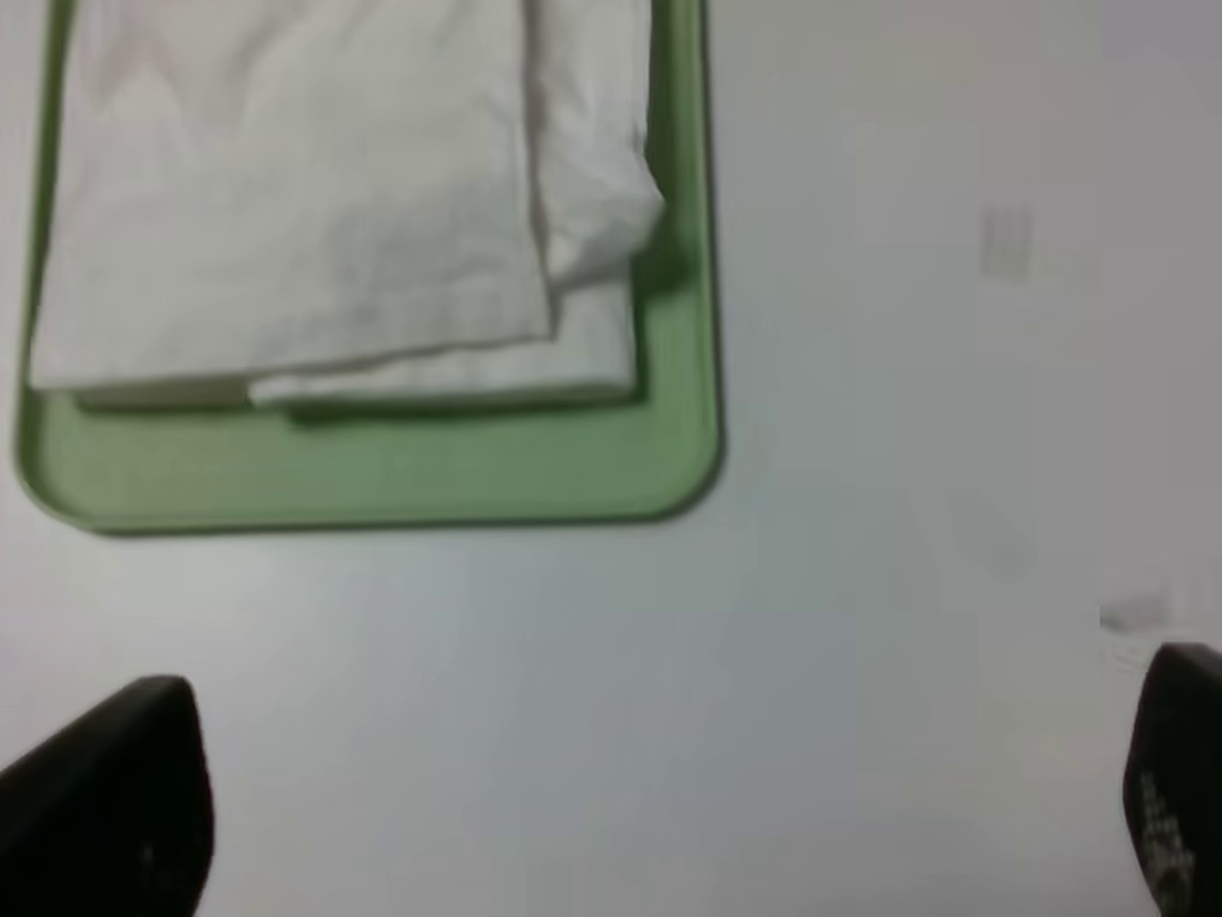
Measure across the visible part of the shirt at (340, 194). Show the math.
Physical size ~ 18.7 cm
Endpoints: (58, 194), (531, 194)
Size in pixels = 531 - 58 = 473 px
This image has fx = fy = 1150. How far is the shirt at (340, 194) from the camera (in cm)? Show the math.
Distance = focal length * physical size / size in pixels = 1150 * 18.7 / 473 = 45.5 cm
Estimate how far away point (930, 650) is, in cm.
41.7
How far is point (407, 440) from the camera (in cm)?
44.1
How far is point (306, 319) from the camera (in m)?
0.432
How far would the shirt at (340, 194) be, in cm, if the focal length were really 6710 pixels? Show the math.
Distance = focal length * physical size / size in pixels = 6710 * 18.7 / 473 = 265.3 cm
